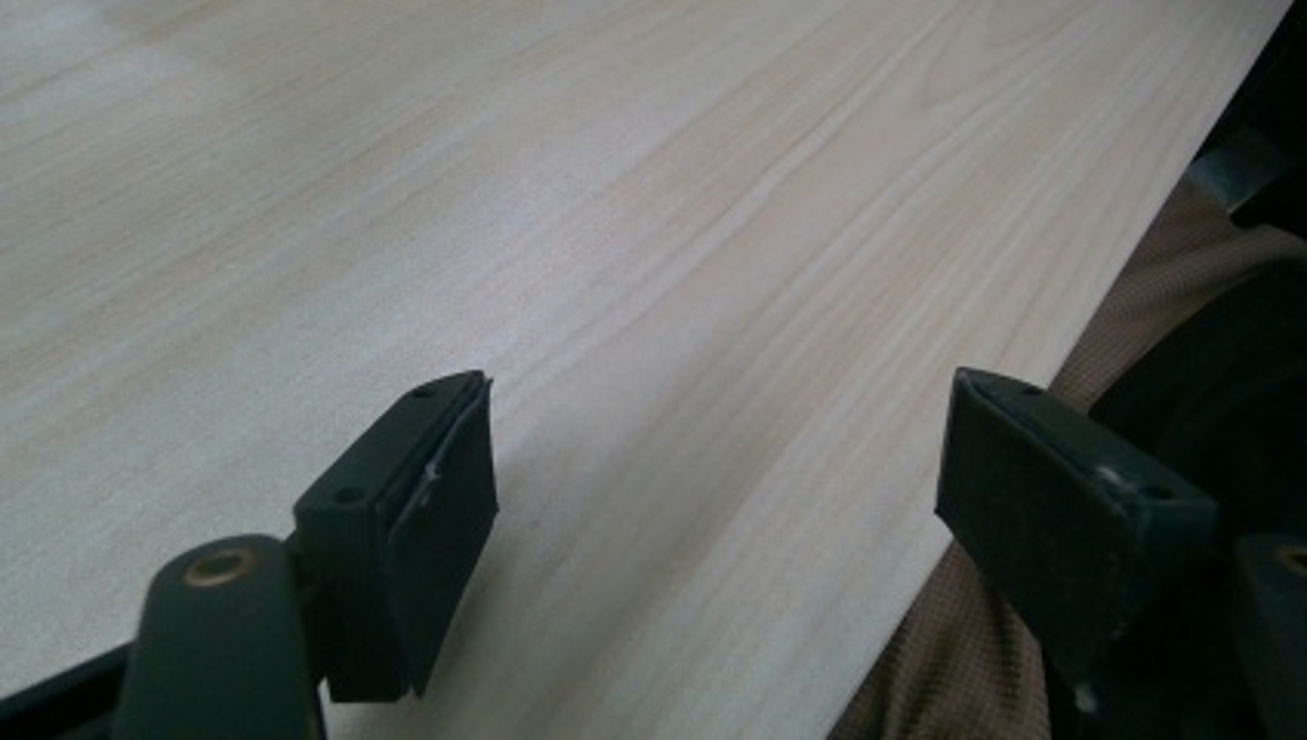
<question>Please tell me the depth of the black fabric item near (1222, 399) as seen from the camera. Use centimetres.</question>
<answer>23 centimeters</answer>
